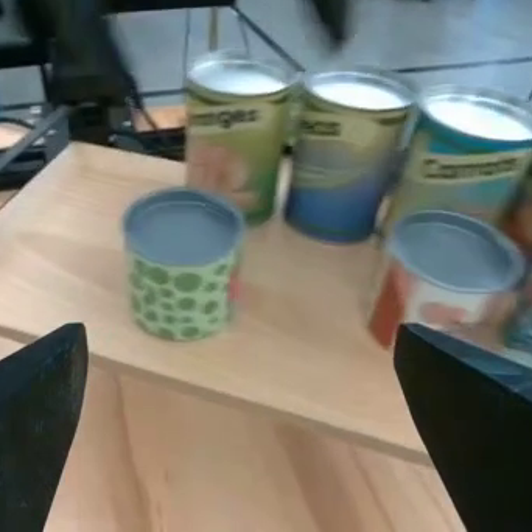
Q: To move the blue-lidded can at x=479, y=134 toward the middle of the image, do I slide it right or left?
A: left
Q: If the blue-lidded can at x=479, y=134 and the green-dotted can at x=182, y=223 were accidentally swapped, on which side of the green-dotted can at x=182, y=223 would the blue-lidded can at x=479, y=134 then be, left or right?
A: left
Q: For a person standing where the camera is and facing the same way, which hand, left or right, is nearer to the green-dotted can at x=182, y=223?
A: left
